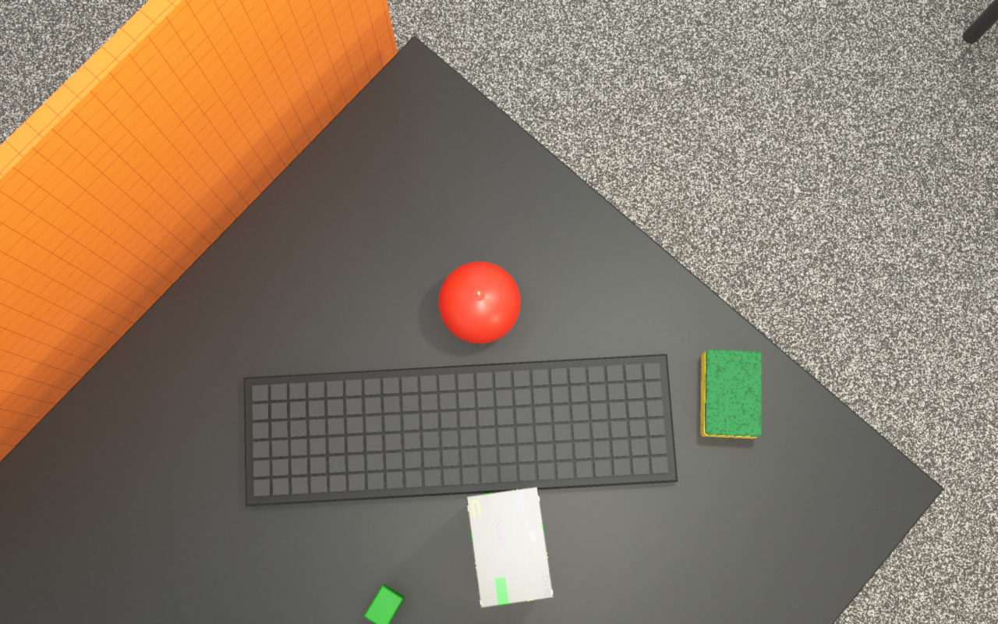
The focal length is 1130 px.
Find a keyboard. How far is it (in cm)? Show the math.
Location: (458, 430)
Endpoints: (245, 442), (672, 418)
Size in the image = sqrt((672 - 245)^2 + (442 - 418)^2) = 428 px
Actual size: about 43.2 cm
Distance from the camera = focal length * actual size / size in the image = 1130 * 43.2 / 428 = 114.1 cm
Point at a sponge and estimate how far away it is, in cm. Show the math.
Location: (730, 394)
Endpoints: (730, 437), (731, 350)
Size in the image = sqrt((731 - 730)^2 + (437 - 350)^2) = 87 px
Actual size: about 8.7 cm
Distance from the camera = focal length * actual size / size in the image = 1130 * 8.7 / 87 = 113.0 cm
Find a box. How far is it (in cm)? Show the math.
Location: (509, 547)
Endpoints: (501, 492), (517, 602)
Size in the image = sqrt((517 - 501)^2 + (602 - 492)^2) = 111 px
Actual size: about 9.4 cm
Distance from the camera = focal length * actual size / size in the image = 1130 * 9.4 / 111 = 95.7 cm
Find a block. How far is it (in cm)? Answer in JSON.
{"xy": [384, 605], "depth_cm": 110.4}
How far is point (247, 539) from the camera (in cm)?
114.0
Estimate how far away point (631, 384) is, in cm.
115.1
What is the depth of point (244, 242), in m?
1.20
